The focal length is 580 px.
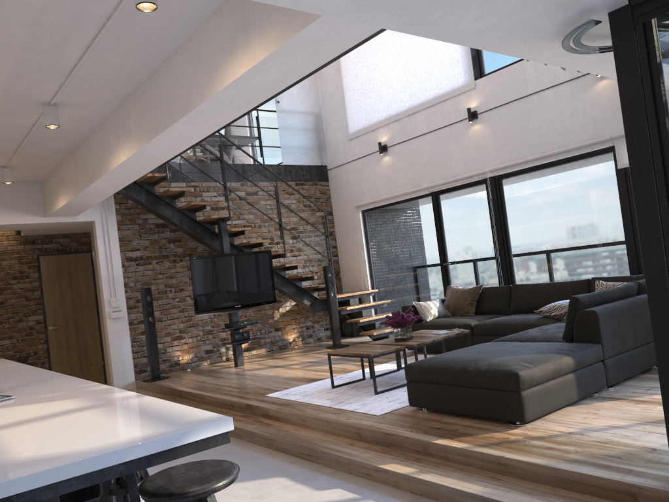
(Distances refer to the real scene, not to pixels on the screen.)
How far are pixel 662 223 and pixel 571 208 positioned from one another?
14.5 feet

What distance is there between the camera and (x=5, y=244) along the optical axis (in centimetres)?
849

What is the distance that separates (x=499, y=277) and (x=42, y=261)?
21.9 feet

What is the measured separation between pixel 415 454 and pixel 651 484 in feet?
4.62

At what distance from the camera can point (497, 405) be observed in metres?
3.63

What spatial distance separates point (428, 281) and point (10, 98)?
582cm

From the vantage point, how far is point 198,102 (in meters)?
3.62

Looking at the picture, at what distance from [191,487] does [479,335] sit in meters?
4.74

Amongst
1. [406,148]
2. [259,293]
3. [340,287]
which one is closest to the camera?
[259,293]

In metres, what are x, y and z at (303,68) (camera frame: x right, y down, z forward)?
(-0.17, -1.06, 3.22)

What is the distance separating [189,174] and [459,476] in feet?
17.9

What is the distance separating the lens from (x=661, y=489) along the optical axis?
7.99 feet

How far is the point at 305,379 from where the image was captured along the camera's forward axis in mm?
6148

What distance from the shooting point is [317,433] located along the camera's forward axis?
436cm

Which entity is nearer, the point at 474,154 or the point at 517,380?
the point at 517,380

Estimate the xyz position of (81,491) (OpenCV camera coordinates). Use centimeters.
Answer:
(-66, 60, 151)

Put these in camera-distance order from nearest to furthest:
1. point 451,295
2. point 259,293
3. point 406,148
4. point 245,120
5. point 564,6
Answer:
point 564,6 < point 451,295 < point 259,293 < point 406,148 < point 245,120

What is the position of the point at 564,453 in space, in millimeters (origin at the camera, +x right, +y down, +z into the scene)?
(1189, 1001, 3000)

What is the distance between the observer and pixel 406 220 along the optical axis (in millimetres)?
8719

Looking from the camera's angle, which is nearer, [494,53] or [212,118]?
[212,118]

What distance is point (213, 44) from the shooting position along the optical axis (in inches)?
134

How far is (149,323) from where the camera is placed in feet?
24.5

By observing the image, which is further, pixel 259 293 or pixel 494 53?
pixel 259 293
